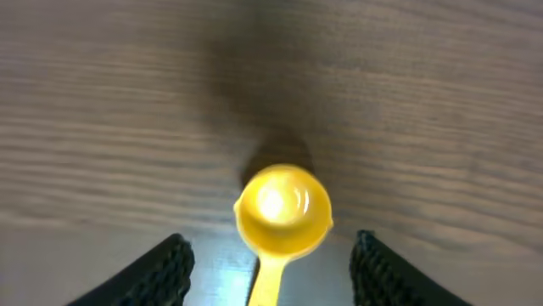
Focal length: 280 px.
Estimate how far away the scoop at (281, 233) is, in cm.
19.6
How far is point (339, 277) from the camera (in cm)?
22.4
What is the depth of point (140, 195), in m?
0.214
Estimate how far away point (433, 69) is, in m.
0.227
